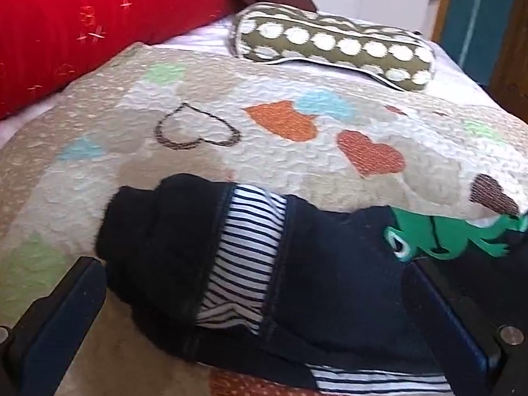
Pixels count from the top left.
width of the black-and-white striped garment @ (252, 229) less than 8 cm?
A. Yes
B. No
A

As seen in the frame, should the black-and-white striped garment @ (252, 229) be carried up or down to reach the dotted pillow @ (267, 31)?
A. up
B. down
A

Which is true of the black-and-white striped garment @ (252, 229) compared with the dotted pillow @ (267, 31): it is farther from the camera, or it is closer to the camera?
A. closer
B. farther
A

